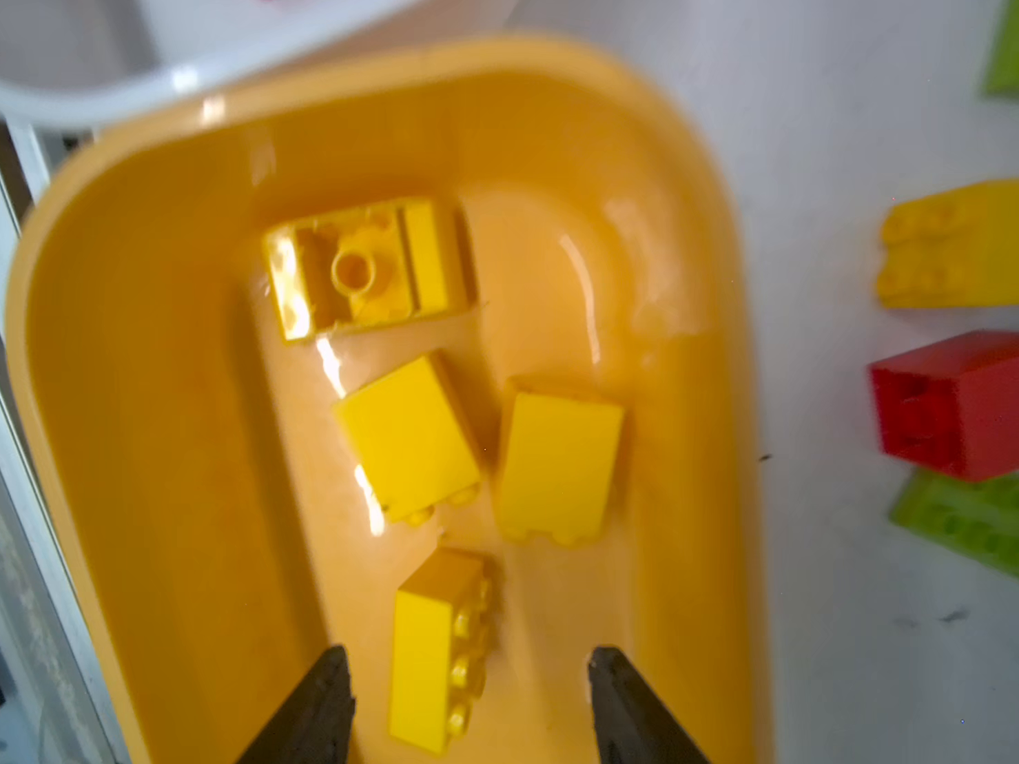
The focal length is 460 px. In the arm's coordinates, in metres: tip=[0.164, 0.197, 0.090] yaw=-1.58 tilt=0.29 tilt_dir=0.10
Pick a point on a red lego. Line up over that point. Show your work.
Red lego: pixel (989, 402)
Where the gripper would land: (469, 510)
Offset right in the picture ≈ 0.152 m
Offset up in the picture ≈ 0.043 m
Picture right, in the arm's axes = (cos(yaw), sin(yaw)) = (cos(-1.58), sin(-1.58)) = (-0.009, -1.000)
Picture up, in the arm's axes = (-sin(yaw), cos(yaw)) = (1.000, -0.009)
Move = offset right · picture right + offset up · picture up = 0.152 · (-0.009, -1.000) + 0.043 · (1.000, -0.009) = (0.042, -0.152) m
New position = tip + move = (0.164, 0.197) + (0.042, -0.152) = (0.206, 0.045) m
Length of the move = √(0.042² + (-0.152)²) = 0.158 m
Lined up already (within 0.02 m)? 0.158 ≥ 0.02, so no
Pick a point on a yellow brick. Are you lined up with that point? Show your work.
Yellow brick: pixel (400, 419)
Where the gripper would land: (469, 510)
Offset right in the picture ≈ -0.019 m
Offset up in the picture ≈ 0.039 m
Picture right, in the arm's axes = (cos(yaw), sin(yaw)) = (cos(-1.58), sin(-1.58)) = (-0.009, -1.000)
Picture up, in the arm's axes = (-sin(yaw), cos(yaw)) = (1.000, -0.009)
Move = offset right · picture right + offset up · picture up = -0.019 · (-0.009, -1.000) + 0.039 · (1.000, -0.009) = (0.039, 0.019) m
New position = tip + move = (0.164, 0.197) + (0.039, 0.019) = (0.203, 0.216) m
Length of the move = √(0.039² + 0.019²) = 0.043 m
Lined up (within 0.02 m)? 0.043 ≥ 0.02, so no
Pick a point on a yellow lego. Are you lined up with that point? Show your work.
Yellow lego: pixel (997, 242)
Where the gripper would land: (469, 510)
Offset right in the picture ≈ 0.147 m
Offset up in the picture ≈ 0.085 m
Picture right, in the arm's axes = (cos(yaw), sin(yaw)) = (cos(-1.58), sin(-1.58)) = (-0.009, -1.000)
Picture up, in the arm's axes = (-sin(yaw), cos(yaw)) = (1.000, -0.009)
Move = offset right · picture right + offset up · picture up = 0.147 · (-0.009, -1.000) + 0.085 · (1.000, -0.009) = (0.084, -0.148) m
New position = tip + move = (0.164, 0.197) + (0.084, -0.148) = (0.248, 0.049) m
Length of the move = √(0.084² + (-0.148)²) = 0.170 m
Lined up (within 0.02 m)? 0.170 ≥ 0.02, so no
